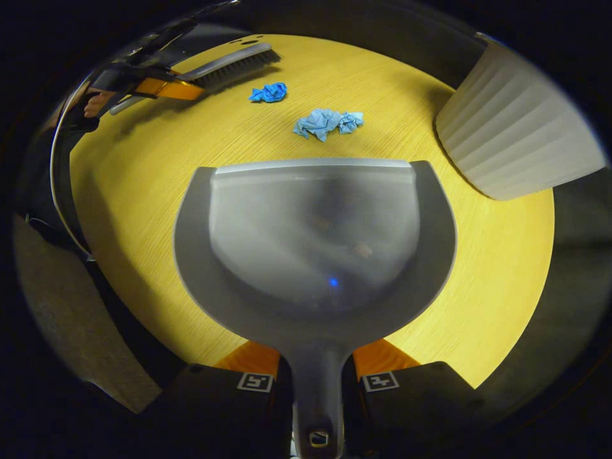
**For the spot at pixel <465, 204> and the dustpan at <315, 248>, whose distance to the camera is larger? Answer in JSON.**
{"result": "spot at pixel <465, 204>"}

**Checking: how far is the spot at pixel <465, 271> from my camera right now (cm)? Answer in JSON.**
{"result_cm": 18.7}

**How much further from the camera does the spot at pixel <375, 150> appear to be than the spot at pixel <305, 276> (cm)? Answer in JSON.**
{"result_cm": 6.0}

